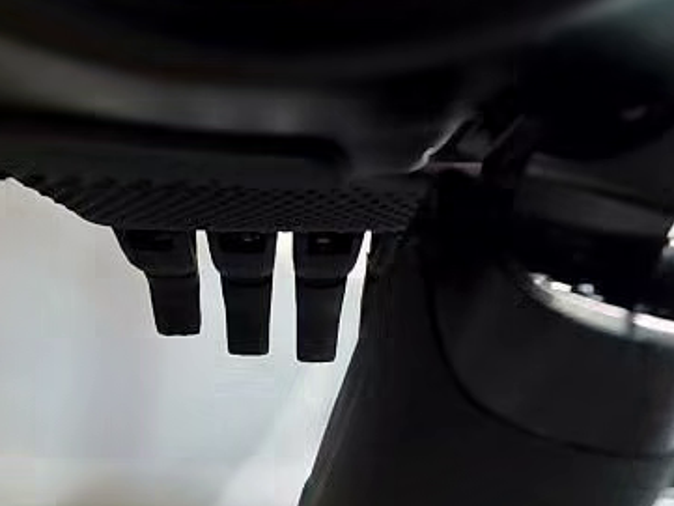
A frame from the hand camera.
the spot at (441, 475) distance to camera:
0.062 meters.
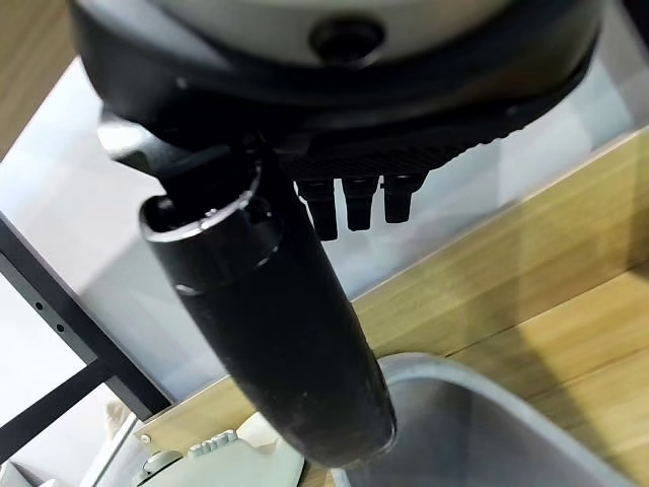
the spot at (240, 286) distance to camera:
0.059 meters.
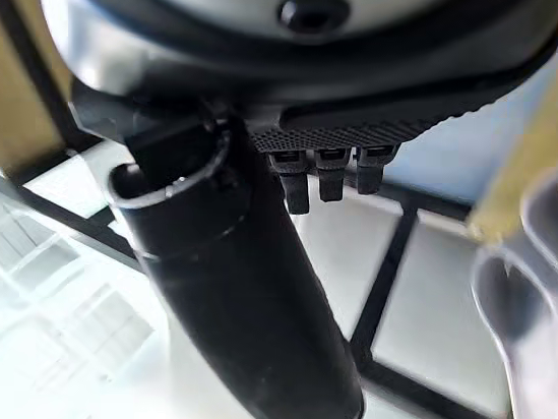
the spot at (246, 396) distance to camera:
0.064 meters.
